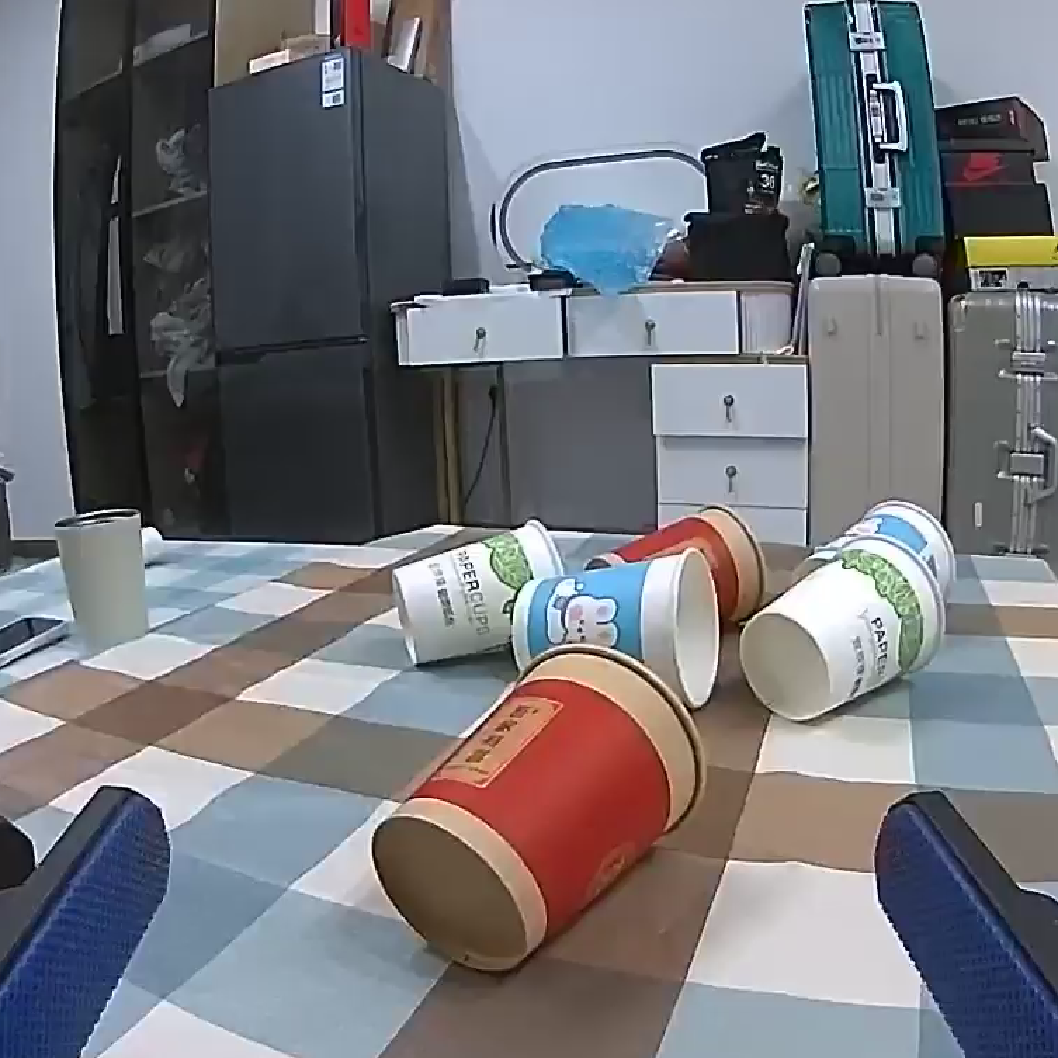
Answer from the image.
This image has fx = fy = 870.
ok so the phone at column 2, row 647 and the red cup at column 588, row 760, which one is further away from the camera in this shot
The phone, it's more distant.

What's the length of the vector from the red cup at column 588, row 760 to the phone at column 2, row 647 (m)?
Just about 0.771 m.

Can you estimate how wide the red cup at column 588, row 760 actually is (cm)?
Around 5.9 cm, I'd say.

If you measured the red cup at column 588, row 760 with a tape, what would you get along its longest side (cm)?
I'd put the red cup at column 588, row 760 at 10.5 cm.

